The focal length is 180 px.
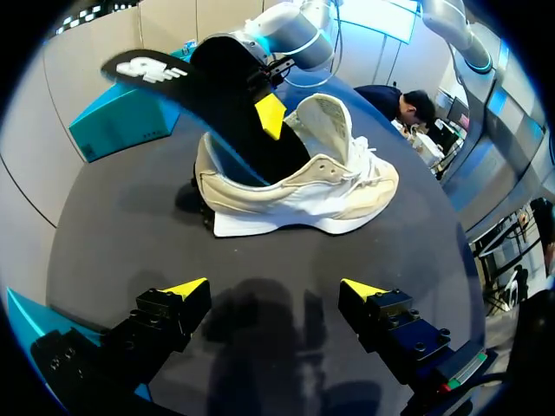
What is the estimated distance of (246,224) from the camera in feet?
0.708

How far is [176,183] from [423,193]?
486 millimetres

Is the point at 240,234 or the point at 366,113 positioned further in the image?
the point at 366,113

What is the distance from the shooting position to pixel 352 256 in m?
0.224

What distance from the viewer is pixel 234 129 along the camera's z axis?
12.8 cm

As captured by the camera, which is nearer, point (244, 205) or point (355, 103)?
point (244, 205)

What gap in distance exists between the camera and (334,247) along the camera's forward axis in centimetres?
22.9

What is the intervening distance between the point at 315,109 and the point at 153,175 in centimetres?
29.2

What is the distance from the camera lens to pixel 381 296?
0.072 metres

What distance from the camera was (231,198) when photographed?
174mm

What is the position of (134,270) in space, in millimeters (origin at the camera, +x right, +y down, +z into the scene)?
(-193, 80, 188)

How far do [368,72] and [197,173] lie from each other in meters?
2.448

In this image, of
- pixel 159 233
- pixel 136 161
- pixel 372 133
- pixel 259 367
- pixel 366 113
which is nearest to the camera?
pixel 259 367

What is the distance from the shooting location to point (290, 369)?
145 mm

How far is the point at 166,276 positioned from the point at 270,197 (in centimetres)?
16.4

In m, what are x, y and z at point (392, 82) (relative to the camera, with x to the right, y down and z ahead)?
(1.510, -1.677, 1.556)

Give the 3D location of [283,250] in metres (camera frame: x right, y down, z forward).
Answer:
(0.009, 0.047, 0.224)

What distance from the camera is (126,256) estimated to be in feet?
0.642

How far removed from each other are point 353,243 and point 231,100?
22.3cm

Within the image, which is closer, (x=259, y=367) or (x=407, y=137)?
(x=259, y=367)

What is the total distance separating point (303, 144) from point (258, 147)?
7.8 cm

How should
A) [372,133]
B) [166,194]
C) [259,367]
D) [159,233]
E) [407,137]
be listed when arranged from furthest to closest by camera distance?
[407,137]
[372,133]
[166,194]
[159,233]
[259,367]

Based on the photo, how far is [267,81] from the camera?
0.533ft
